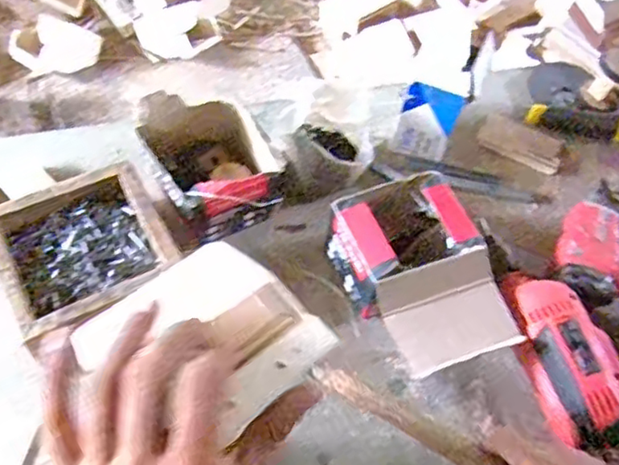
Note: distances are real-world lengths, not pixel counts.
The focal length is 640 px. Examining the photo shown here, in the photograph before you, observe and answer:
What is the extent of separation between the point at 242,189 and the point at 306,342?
0.28 meters

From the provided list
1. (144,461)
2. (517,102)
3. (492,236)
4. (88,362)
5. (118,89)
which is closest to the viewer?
(144,461)

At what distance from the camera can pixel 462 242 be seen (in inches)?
23.22

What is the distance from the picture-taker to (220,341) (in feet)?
1.10

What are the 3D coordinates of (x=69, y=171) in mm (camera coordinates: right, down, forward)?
(-252, -64, 676)

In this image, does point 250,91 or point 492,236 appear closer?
point 492,236

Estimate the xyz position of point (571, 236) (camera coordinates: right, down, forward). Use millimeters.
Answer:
(257, 4, 625)

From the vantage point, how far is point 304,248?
0.65m

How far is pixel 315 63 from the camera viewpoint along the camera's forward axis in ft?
4.00

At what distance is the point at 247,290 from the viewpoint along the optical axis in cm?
36.2

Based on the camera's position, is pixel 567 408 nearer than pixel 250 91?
Yes

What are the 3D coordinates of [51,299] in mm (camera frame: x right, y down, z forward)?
(-222, 57, 560)

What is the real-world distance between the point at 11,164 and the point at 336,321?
372 mm

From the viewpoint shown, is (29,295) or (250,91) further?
(250,91)

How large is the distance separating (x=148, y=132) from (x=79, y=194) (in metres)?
0.09

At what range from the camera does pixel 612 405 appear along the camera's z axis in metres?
0.54

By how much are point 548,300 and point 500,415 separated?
0.12 meters

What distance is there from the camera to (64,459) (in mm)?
306

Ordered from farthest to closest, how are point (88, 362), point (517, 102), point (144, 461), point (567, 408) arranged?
point (517, 102)
point (567, 408)
point (88, 362)
point (144, 461)

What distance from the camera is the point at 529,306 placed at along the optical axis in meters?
0.59

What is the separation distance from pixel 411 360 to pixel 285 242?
0.18 metres

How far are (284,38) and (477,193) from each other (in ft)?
2.10

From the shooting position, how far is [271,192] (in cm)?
62.4
